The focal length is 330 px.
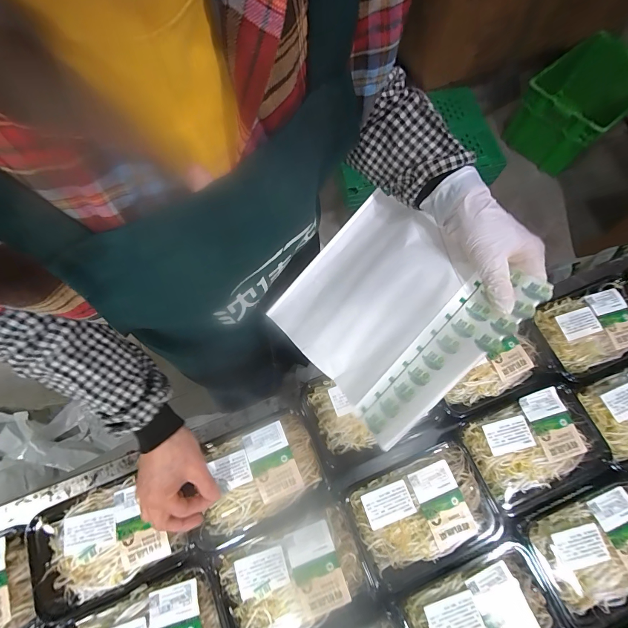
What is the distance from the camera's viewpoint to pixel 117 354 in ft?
1.17

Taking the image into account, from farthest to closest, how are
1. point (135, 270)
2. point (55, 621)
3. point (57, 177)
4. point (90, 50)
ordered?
point (55, 621), point (135, 270), point (57, 177), point (90, 50)

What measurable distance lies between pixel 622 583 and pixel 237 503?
0.48m

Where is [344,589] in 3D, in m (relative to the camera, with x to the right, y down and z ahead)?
(0.036, 0.324, 0.388)

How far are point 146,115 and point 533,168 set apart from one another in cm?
207.2

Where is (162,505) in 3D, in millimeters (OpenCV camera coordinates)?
(-164, 208, 358)

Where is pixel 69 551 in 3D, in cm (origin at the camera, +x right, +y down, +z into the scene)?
(-29.4, 28.6, 39.7)

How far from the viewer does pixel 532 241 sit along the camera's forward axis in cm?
29.5

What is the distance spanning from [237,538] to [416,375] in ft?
1.00

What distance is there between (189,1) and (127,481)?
49.4cm

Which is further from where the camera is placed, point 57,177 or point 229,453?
point 229,453

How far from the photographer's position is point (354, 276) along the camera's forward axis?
39.7 centimetres

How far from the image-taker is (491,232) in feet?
0.99

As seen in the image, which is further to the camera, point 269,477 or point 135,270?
point 269,477

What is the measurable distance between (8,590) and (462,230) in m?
0.65

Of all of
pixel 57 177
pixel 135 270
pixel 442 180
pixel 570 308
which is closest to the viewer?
pixel 57 177

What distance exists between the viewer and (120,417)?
13.23 inches

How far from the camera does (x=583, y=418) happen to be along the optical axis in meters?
0.46

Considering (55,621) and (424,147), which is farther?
(55,621)

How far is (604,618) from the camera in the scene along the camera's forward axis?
1.292 ft

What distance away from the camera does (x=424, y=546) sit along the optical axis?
1.348ft

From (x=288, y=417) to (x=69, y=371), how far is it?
265 mm

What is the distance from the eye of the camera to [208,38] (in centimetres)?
15.3
